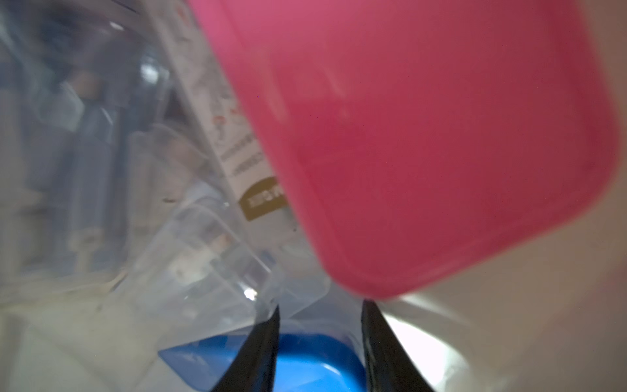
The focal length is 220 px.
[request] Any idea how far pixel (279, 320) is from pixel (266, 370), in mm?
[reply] 26 mm
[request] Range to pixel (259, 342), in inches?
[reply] 2.9 in
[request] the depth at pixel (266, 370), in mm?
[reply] 79 mm
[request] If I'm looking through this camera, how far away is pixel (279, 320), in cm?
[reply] 10.5 cm
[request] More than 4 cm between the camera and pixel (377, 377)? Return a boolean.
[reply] True
